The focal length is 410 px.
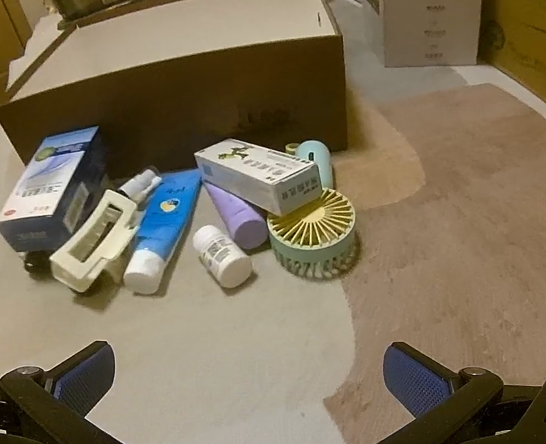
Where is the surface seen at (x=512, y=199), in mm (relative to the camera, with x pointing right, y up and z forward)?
(210, 22, 324)

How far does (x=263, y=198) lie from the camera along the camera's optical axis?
0.293 meters

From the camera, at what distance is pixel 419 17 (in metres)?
0.449

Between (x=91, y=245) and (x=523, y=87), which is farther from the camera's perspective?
(x=523, y=87)

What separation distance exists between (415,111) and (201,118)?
22.8 cm

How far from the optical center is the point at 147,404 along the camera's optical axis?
9.67 inches

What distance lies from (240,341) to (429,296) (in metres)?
0.134

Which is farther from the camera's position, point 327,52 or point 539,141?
point 539,141

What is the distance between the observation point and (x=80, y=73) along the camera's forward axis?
524 millimetres

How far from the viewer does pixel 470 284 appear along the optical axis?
0.275 meters

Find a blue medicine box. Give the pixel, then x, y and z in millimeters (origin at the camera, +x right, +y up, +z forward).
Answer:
(55, 189), at (-173, 28, 301)

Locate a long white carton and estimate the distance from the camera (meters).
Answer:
[256, 175], 0.289 meters

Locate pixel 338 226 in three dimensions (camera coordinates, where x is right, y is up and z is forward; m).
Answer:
(0.045, -0.003, 0.285)

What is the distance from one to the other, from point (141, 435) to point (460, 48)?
21.66 inches

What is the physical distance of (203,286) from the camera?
30.7 cm

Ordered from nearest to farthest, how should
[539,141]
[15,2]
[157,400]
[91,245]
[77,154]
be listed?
[157,400] < [91,245] < [77,154] < [539,141] < [15,2]

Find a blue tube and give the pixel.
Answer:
[161,228]

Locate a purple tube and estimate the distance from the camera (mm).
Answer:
(239, 217), 310 mm

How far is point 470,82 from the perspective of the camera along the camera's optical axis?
0.461 m

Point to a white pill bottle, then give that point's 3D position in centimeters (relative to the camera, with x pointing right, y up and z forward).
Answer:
[222, 256], at (-3.5, -2.4, 29.0)

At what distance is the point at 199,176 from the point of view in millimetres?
388

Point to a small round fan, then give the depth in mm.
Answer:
[314, 234], 287 mm

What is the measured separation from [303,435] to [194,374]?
83 millimetres
